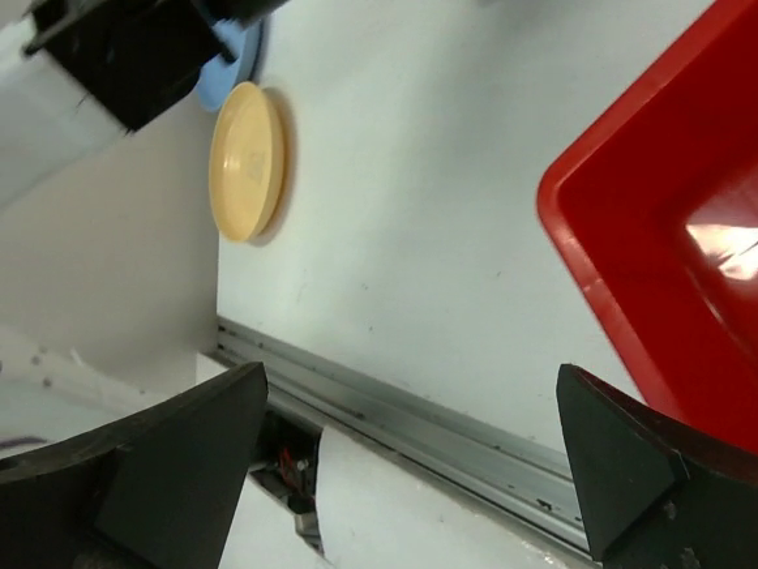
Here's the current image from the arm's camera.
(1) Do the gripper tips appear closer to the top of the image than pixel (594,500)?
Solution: yes
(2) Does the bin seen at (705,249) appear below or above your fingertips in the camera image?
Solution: above
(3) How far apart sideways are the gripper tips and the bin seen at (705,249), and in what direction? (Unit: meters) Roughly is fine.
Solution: 0.15 meters right
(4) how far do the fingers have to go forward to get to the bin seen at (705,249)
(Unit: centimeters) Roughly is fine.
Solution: 11 centimeters
